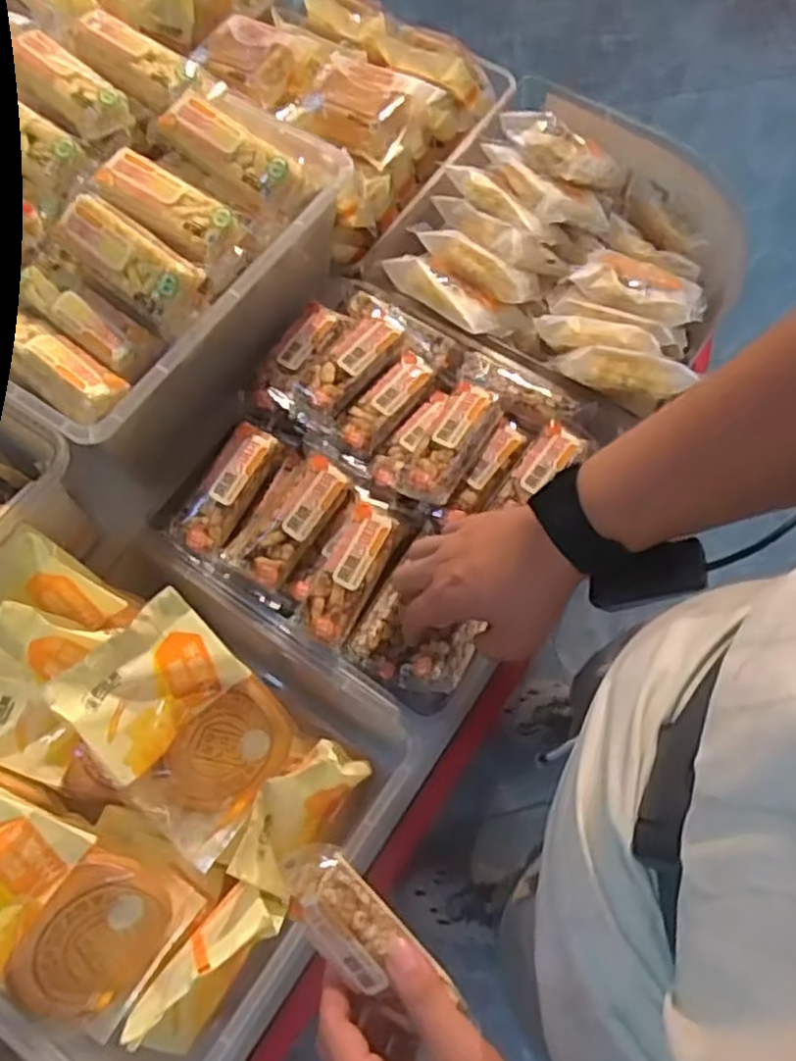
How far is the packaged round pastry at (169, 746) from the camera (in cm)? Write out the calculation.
Edge pixels: (56, 677), (222, 854)
Actual size: about 16.5 cm
Apparent size = sqrt((222 - 56)^2 + (854 - 677)^2) = 243 px
Focal length: about 750 px
Distance from the camera = focal length * actual size / apparent size = 750 * 16.5 / 243 = 50.9 cm
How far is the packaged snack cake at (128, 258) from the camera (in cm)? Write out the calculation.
Edge pixels: (62, 213), (197, 317)
Actual size: about 11.7 cm
Apparent size = sqrt((197 - 62)^2 + (317 - 213)^2) = 170 px
Distance from the camera = focal length * actual size / apparent size = 750 * 11.7 / 170 = 51.6 cm
